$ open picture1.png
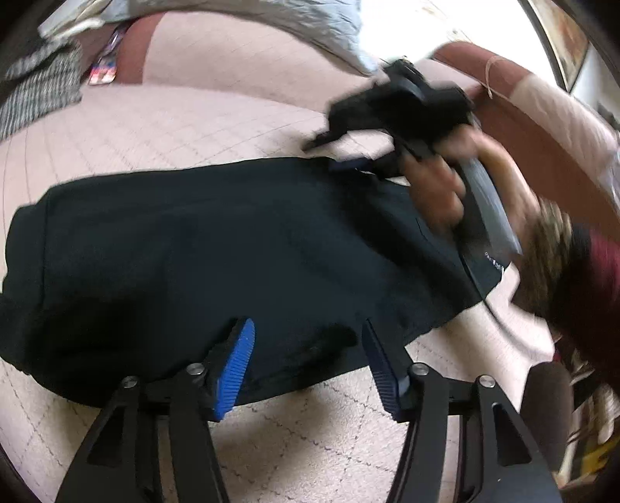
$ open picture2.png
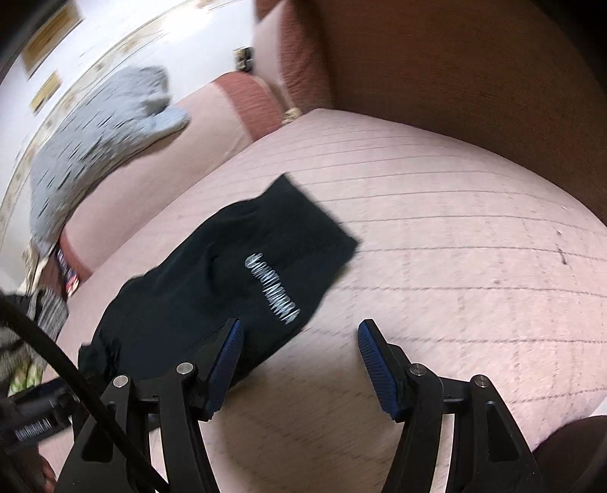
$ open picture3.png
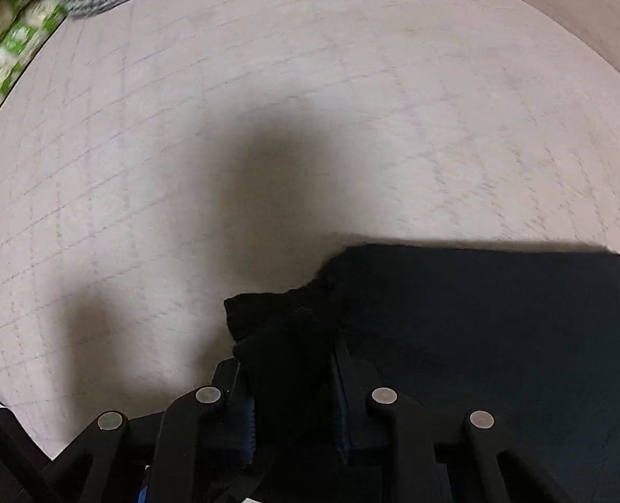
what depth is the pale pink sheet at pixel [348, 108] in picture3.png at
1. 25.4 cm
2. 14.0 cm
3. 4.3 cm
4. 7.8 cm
1
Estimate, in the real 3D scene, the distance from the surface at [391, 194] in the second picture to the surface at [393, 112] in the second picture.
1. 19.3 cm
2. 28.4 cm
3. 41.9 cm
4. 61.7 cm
2
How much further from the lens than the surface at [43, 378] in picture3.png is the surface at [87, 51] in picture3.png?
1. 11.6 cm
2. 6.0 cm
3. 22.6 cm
2
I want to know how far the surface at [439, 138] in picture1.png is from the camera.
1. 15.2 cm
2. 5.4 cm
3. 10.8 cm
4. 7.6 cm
1
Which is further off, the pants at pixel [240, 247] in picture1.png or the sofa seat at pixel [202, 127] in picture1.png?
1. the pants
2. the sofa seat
2
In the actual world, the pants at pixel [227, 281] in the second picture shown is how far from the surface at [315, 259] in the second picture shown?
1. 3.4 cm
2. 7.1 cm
2
